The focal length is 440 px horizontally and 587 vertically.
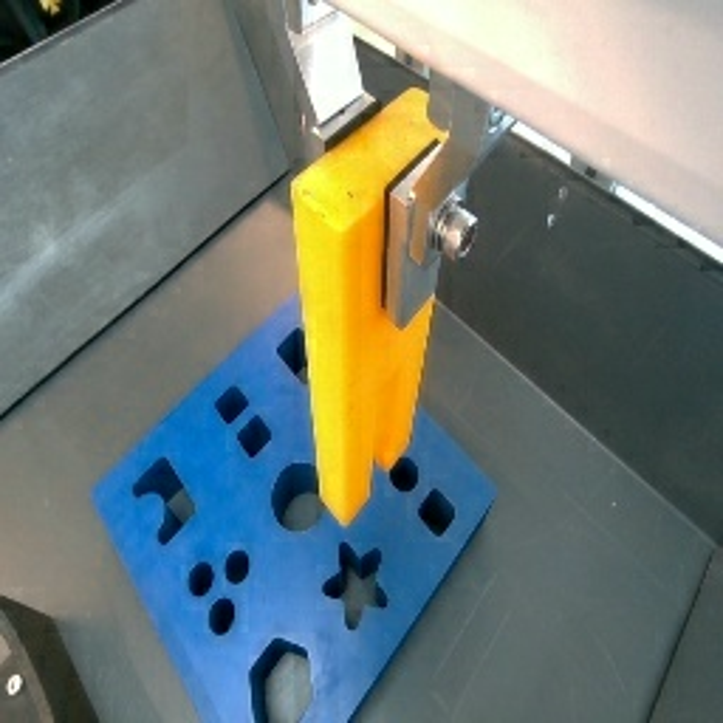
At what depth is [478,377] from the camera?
43.7cm

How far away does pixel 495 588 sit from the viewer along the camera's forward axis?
1.157ft

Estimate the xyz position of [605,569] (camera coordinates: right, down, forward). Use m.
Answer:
(0.206, 0.127, 0.356)

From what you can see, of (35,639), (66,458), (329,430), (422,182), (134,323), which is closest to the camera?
(422,182)

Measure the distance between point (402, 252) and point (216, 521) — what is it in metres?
0.265

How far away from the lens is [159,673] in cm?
33.4

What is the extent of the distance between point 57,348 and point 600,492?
534 mm

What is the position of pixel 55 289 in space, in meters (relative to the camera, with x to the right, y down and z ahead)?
(-0.306, -0.055, 0.448)

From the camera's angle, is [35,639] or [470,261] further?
[470,261]

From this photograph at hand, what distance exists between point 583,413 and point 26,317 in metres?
0.545

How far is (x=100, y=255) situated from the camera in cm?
46.7

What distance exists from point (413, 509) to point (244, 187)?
0.370 metres

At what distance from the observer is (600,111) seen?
2.46 inches

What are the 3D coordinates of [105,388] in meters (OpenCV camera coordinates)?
(-0.251, 0.021, 0.443)

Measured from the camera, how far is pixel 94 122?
0.464m

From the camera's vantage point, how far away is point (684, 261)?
1.004 ft

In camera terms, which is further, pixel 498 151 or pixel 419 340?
pixel 498 151

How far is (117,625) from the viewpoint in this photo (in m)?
0.349

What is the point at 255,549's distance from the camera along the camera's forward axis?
0.323 m

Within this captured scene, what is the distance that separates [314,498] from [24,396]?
31.1 centimetres

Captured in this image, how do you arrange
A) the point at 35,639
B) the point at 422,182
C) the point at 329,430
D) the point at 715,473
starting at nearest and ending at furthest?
the point at 422,182 < the point at 329,430 < the point at 35,639 < the point at 715,473

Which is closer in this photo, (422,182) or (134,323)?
(422,182)

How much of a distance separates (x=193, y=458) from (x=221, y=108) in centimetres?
33.8
